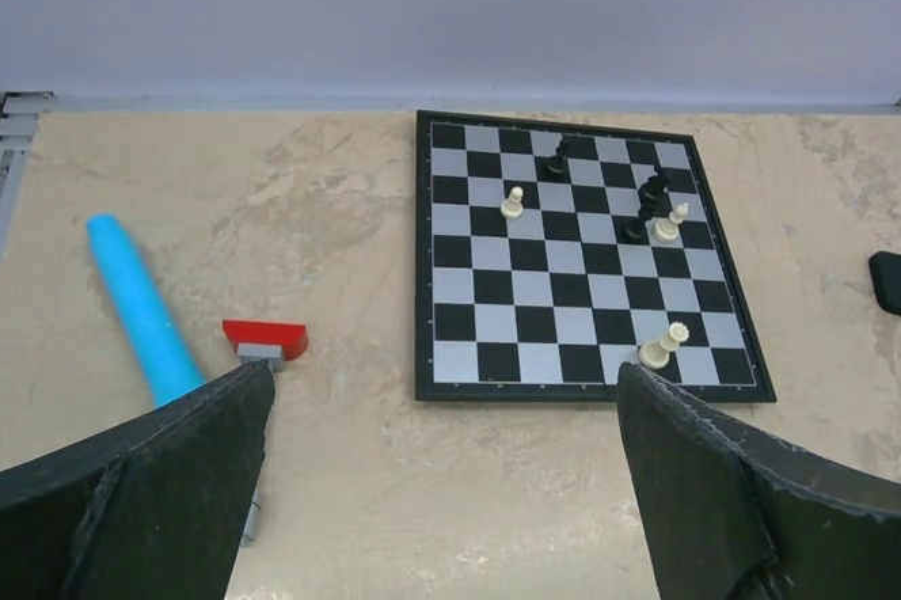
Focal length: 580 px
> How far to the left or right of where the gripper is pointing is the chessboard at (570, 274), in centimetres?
9.6 centimetres right
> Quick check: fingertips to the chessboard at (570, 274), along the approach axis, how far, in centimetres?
28.0 centimetres
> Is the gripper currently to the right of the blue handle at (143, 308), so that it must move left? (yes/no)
Yes
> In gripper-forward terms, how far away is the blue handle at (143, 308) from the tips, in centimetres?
19.7 centimetres
